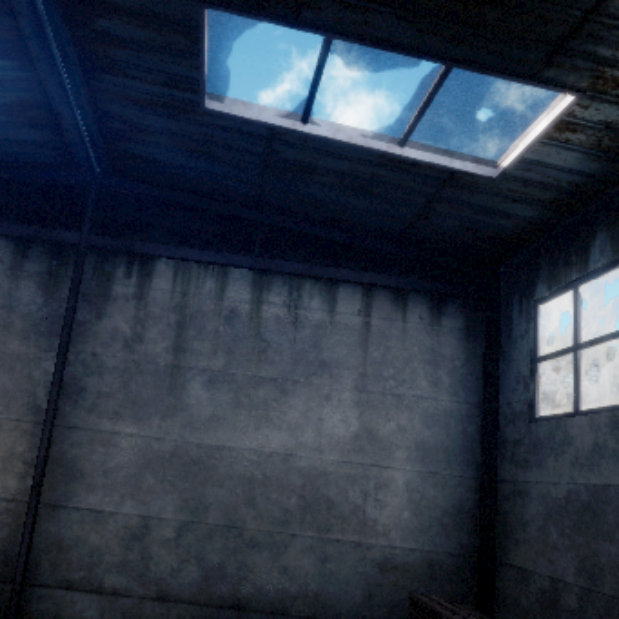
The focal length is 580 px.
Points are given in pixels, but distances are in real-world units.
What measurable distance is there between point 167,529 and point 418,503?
4.46 metres

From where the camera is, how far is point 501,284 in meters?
11.8

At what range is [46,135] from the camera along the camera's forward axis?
9698mm

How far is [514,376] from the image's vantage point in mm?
10744

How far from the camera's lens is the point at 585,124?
7.70 m

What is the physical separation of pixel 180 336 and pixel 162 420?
1572mm

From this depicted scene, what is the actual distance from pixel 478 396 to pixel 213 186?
6304 millimetres

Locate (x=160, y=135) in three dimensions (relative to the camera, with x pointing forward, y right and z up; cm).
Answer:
(939, -247, 282)

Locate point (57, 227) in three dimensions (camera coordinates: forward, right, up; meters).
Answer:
(10.68, -4.86, 1.55)

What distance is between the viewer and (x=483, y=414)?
1108 cm

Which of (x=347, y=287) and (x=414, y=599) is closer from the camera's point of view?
(x=414, y=599)

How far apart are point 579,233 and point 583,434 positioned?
306 cm

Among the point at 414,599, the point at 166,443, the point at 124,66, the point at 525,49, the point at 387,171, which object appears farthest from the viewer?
the point at 166,443

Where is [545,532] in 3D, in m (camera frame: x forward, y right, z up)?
(9.11, 3.48, -3.39)

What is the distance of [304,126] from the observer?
8.65 m

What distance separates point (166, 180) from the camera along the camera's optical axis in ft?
35.5

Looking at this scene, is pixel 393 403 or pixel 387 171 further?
pixel 393 403

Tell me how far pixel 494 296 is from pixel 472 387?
1.81m

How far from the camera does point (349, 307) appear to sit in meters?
11.3

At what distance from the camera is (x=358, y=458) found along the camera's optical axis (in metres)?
10.6

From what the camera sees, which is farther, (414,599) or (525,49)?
(414,599)

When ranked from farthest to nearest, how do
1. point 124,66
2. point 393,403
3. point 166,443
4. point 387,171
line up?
point 393,403 > point 166,443 > point 387,171 > point 124,66

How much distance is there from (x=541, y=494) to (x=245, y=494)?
4.73 meters
